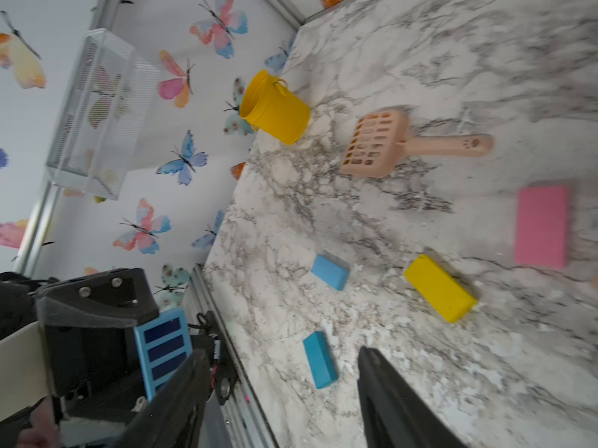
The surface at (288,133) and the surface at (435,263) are 0.37 m apart.
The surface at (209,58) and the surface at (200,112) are 0.13 m apart.
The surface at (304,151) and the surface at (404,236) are 0.27 m apart.
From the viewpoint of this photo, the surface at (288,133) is 0.53 m away.
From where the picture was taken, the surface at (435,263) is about 0.27 m away.
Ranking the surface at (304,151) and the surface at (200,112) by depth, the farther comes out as the surface at (200,112).
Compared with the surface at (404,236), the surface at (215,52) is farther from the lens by 0.32 m.
